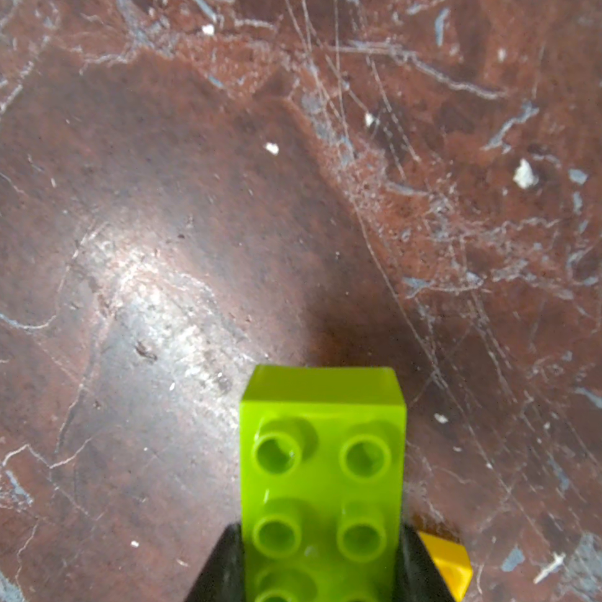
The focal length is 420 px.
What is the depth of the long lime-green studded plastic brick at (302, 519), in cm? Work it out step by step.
Real size ≈ 3.0 cm
Edges: (242, 519), (399, 519)
Apparent size = 399 - 242 = 157 px
Depth = focal length × real size / apparent size = 420 × 3.0 / 157 = 8.0 cm
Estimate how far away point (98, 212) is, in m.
0.117
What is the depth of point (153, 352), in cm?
12.5
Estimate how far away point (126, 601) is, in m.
0.145
